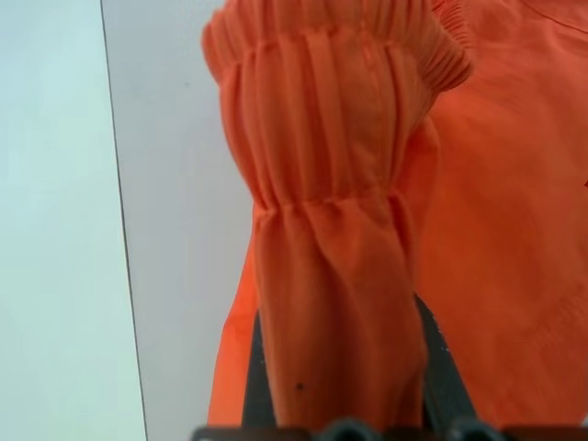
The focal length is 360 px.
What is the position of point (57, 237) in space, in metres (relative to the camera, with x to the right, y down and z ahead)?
(-0.195, 0.013, 0.296)

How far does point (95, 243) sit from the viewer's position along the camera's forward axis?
280mm

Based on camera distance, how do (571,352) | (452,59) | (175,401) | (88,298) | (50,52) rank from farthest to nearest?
(50,52), (88,298), (175,401), (571,352), (452,59)

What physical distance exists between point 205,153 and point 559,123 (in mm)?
214

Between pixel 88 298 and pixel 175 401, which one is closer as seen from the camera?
pixel 175 401

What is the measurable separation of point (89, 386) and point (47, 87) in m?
0.299

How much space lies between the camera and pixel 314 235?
68 mm

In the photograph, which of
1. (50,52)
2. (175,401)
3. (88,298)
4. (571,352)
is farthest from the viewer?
(50,52)

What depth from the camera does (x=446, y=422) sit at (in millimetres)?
63

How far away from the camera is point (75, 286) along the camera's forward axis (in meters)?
0.274

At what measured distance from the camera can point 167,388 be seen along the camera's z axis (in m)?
0.215

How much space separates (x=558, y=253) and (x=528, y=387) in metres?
0.057

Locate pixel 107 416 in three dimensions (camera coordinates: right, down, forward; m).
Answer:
(-0.119, 0.125, 0.230)

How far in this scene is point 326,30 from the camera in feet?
0.222

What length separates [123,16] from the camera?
36.2 centimetres

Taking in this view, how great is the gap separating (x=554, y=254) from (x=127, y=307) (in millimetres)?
251

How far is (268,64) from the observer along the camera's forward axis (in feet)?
0.225

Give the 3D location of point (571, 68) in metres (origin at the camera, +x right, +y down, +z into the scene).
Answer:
(0.140, -0.077, 0.180)

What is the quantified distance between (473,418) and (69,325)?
11.23 inches

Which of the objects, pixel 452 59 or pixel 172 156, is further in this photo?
pixel 172 156

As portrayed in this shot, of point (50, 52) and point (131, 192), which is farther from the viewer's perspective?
point (50, 52)

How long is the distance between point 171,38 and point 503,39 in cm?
27.0

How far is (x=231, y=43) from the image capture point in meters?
0.073
